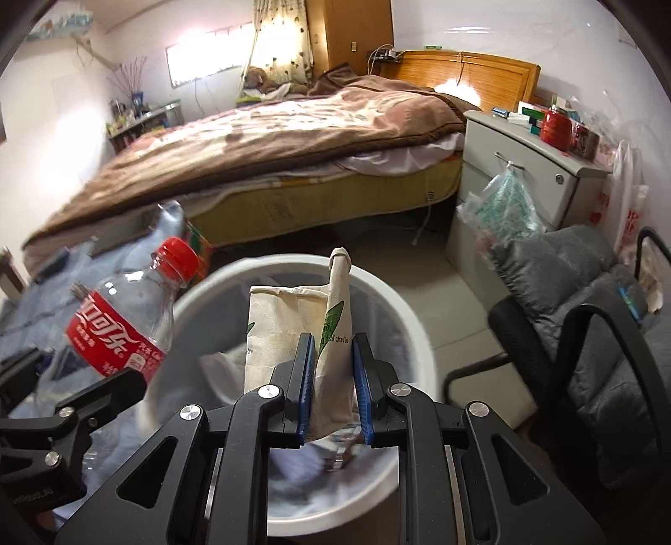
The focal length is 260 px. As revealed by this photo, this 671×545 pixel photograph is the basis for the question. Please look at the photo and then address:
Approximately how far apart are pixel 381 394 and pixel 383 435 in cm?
1.4

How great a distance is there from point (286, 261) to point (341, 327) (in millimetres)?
159

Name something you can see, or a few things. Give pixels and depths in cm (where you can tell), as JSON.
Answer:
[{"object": "paper bag", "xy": [294, 331]}, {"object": "white trash bin", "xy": [403, 310], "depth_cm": 19.9}]

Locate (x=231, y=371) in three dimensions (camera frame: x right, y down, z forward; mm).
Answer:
(-89, 85, 217)

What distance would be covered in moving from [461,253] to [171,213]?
87.3cm

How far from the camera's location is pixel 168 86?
172.8 centimetres

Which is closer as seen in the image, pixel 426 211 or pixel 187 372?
pixel 187 372

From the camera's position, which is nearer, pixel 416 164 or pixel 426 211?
pixel 416 164

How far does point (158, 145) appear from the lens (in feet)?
3.593

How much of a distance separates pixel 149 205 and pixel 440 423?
0.803 m

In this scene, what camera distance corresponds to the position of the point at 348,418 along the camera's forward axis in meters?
0.110

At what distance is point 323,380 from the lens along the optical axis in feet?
0.327

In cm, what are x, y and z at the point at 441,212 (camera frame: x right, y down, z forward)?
(41.7, -24.6, 87.1)

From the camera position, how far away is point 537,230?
444 millimetres

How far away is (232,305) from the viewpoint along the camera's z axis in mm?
258

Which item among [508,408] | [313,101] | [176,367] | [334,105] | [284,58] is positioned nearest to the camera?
[176,367]

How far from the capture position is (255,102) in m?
1.903

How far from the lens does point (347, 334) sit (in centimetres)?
10.8
